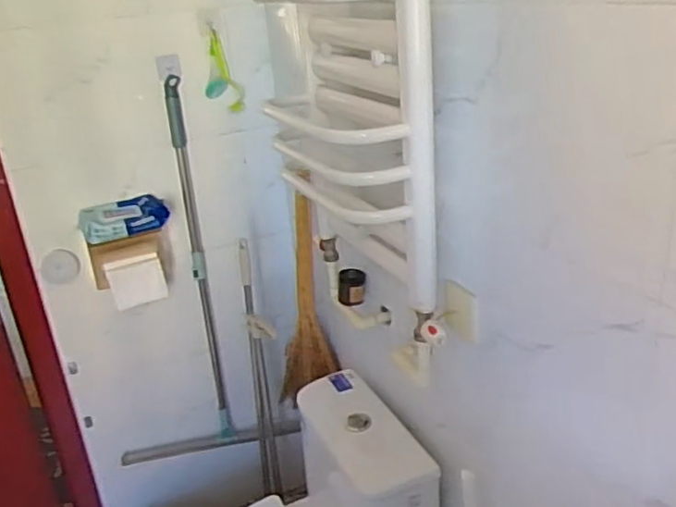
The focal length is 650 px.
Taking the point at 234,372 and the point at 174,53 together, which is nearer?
the point at 174,53

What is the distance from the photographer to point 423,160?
978 millimetres

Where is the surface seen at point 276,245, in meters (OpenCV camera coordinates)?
(-0.176, -0.023, 1.869)

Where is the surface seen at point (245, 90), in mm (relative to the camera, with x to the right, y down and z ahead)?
(-233, -411, 1633)

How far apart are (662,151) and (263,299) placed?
1.337 metres

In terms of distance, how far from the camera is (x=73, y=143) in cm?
150.4

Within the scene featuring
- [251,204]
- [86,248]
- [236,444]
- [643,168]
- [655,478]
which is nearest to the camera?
[643,168]

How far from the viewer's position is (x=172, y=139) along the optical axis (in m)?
1.592

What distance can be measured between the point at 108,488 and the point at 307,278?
83.3 cm

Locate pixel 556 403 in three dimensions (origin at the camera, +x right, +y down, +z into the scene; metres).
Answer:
(0.315, 0.217, 0.939)

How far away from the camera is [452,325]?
3.739ft

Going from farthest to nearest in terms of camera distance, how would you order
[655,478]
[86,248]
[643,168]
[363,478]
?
[86,248]
[363,478]
[655,478]
[643,168]

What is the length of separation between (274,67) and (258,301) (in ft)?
2.114

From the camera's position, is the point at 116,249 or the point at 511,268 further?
the point at 116,249

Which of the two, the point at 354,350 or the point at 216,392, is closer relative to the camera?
the point at 354,350

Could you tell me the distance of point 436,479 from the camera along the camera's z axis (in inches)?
49.77

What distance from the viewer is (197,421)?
73.70 inches

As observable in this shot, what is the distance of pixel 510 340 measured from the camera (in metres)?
0.987

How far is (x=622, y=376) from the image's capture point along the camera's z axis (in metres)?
0.780

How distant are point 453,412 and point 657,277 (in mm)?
633

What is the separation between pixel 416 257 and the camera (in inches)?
41.02

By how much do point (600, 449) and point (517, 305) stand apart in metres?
0.219

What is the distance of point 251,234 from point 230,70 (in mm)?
448
